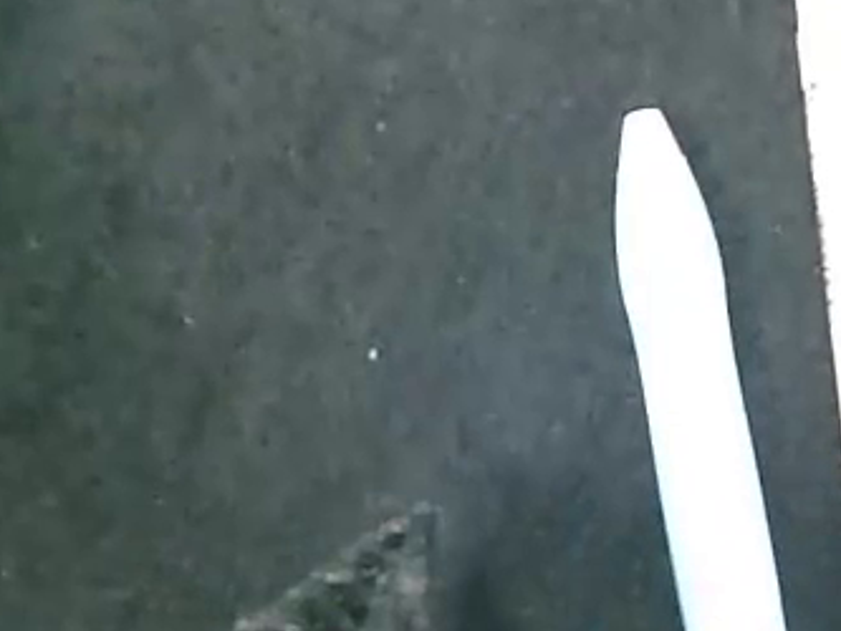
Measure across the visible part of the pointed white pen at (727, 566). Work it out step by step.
Real span: about 1.2 cm
Endpoints: (674, 576), (774, 559)
Apparent span = sqrt((774 - 674)^2 + (576 - 559)^2) = 101 px
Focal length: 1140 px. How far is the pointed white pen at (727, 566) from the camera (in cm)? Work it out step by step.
Distance from the camera = focal length * real span / apparent span = 1140 * 1.2 / 101 = 13.5 cm
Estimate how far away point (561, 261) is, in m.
0.14
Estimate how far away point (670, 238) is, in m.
0.13
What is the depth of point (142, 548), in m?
0.13
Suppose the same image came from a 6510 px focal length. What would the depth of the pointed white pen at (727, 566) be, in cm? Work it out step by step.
Distance from the camera = focal length * real span / apparent span = 6510 * 1.2 / 101 = 77.3 cm
